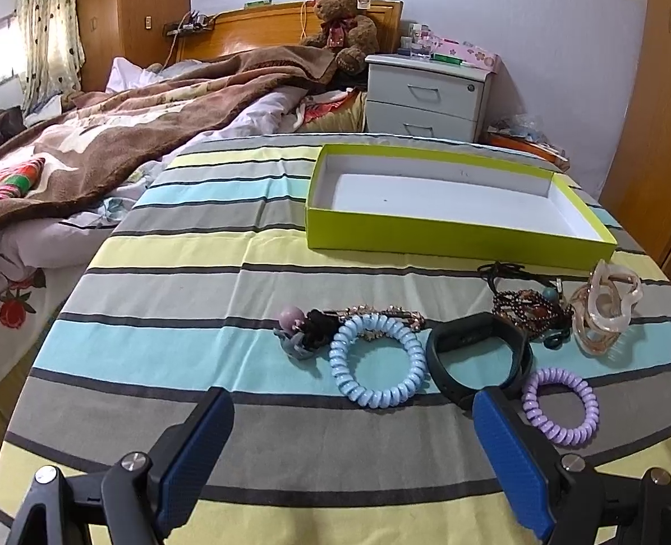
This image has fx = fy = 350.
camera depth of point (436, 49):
111.0 cm.
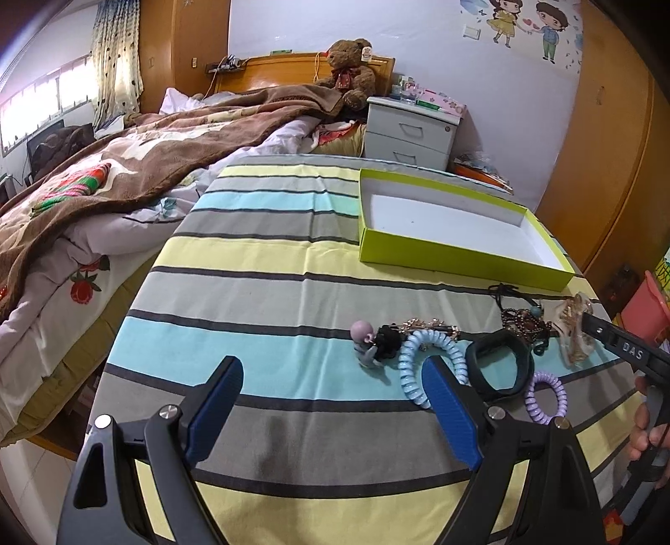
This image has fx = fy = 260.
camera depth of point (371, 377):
15.2 cm.
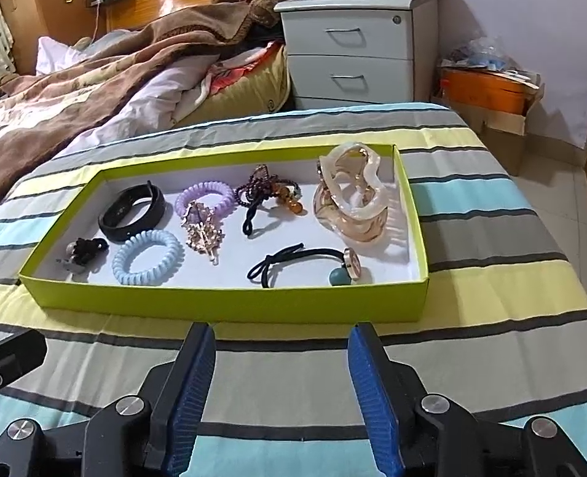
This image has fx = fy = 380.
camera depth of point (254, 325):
21.3 cm.
